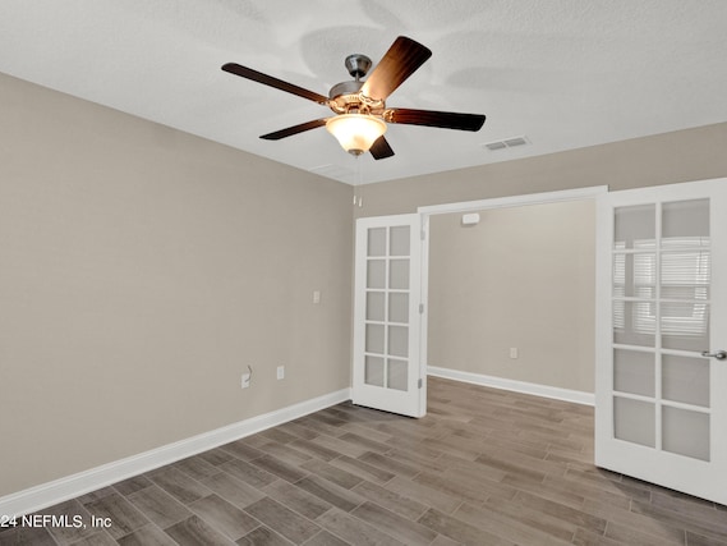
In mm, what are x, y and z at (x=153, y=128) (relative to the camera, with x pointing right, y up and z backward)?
(-1557, 1078, -3072)

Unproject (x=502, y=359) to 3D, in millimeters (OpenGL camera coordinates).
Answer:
(1812, -1125, -5153)

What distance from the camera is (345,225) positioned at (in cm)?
473

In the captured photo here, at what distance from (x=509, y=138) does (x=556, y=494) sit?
2.59 metres

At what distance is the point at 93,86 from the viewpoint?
8.33 ft

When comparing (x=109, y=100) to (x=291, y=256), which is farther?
(x=291, y=256)

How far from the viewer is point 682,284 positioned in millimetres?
2674

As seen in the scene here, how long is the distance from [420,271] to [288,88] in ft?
8.86

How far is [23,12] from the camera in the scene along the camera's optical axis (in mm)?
1853

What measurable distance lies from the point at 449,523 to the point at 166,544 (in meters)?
1.56

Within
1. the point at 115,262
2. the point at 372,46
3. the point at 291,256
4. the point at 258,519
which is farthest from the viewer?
the point at 291,256

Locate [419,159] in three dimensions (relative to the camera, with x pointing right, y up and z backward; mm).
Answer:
(531, 1063, -3745)

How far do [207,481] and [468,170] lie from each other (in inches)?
134

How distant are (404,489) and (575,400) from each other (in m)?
2.84

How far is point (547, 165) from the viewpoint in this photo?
11.2ft

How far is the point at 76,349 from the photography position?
106 inches

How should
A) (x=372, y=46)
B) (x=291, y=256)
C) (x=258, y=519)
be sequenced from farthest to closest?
(x=291, y=256)
(x=258, y=519)
(x=372, y=46)

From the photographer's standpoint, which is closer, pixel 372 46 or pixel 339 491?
pixel 372 46

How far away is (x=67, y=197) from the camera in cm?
266

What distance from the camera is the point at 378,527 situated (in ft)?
7.62

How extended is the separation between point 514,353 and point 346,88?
4.23 meters

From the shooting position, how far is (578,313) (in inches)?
181
